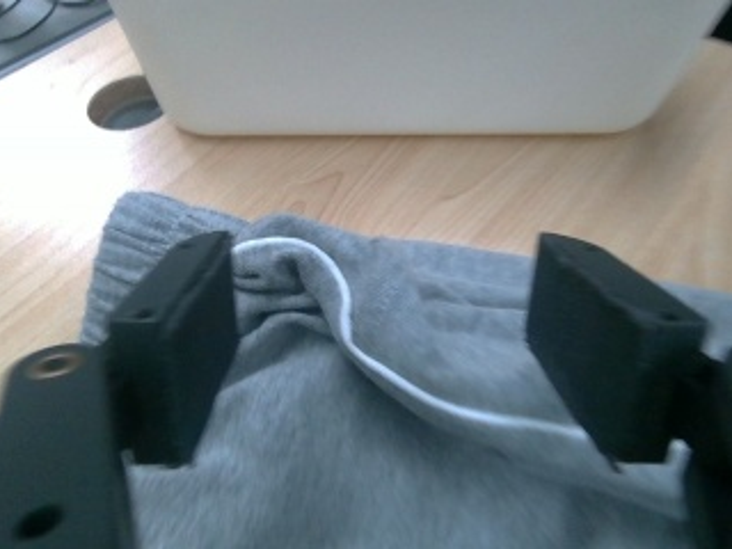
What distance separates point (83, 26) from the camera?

148.2 centimeters

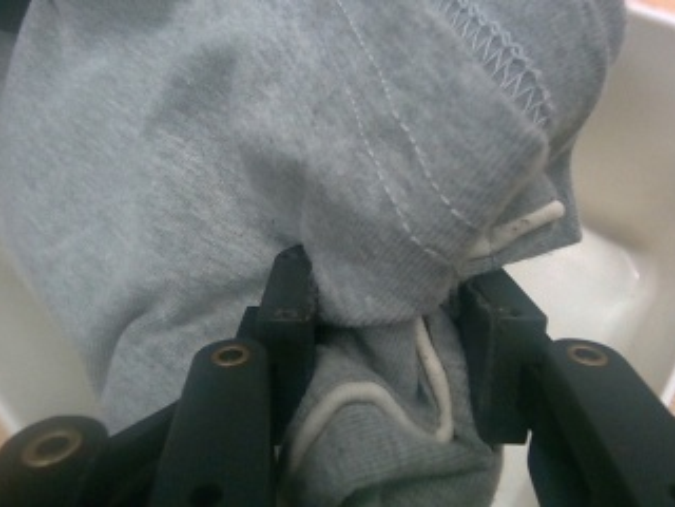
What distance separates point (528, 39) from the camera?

6.5 centimeters

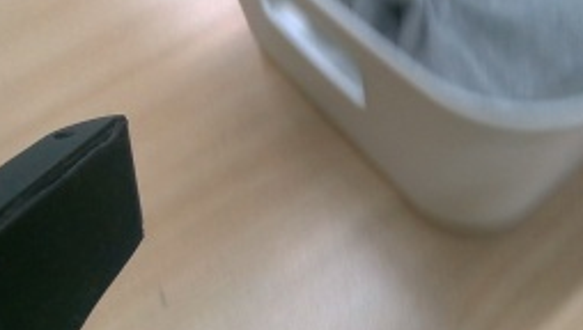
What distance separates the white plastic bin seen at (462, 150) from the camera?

14.2 centimeters

